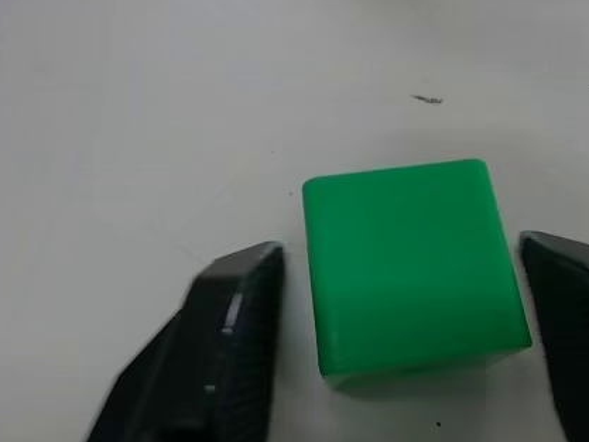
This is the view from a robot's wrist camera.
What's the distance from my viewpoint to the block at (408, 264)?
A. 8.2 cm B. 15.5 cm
A
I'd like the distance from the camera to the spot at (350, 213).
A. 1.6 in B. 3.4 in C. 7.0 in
B
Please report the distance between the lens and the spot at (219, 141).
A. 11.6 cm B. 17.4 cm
A
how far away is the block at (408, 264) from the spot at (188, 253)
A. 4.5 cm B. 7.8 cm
A
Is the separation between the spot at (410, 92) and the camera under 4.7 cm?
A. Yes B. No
B
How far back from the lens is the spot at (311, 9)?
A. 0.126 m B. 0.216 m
A
